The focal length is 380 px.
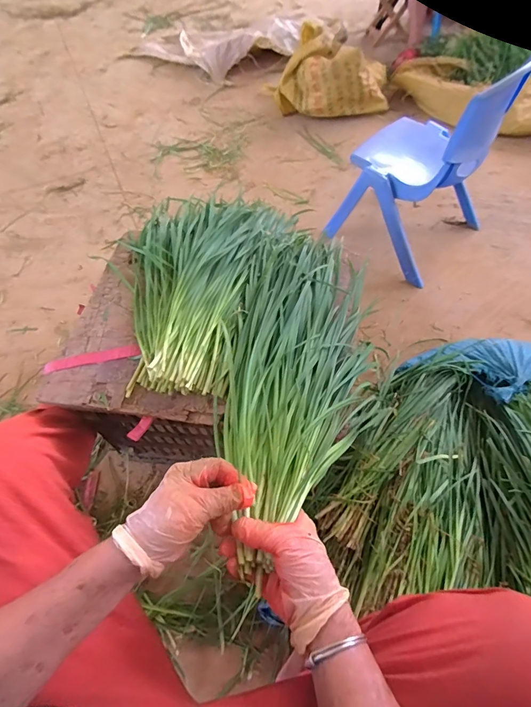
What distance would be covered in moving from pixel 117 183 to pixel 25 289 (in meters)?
0.529

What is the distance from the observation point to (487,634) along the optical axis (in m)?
0.318

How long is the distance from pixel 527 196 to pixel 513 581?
1.170 metres

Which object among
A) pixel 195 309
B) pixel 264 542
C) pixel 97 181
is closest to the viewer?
pixel 264 542

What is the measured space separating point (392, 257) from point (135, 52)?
189.7 centimetres

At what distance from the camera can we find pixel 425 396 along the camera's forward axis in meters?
0.762

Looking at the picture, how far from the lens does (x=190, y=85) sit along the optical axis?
175.8 cm

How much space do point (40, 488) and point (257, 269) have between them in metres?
0.456

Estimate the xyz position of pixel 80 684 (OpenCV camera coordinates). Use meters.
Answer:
(-0.172, 0.309, 0.354)

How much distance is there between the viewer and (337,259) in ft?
2.344

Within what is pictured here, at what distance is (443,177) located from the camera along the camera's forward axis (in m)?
0.872

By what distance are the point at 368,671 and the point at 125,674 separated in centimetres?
24.3

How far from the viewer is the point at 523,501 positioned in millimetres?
661

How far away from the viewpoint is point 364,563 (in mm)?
622

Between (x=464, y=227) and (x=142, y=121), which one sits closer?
(x=464, y=227)

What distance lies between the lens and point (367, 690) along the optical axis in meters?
0.299

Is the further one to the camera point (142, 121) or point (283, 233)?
point (142, 121)

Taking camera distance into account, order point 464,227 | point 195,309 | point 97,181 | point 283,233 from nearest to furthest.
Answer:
point 195,309, point 283,233, point 464,227, point 97,181

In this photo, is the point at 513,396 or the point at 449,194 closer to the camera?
the point at 513,396

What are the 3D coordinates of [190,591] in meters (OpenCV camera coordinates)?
(-0.135, 0.428, 0.682)

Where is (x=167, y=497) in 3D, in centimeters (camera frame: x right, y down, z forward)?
(-9.3, 13.7, 35.9)

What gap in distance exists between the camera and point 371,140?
41.28 inches

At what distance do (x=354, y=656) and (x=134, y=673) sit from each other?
230mm
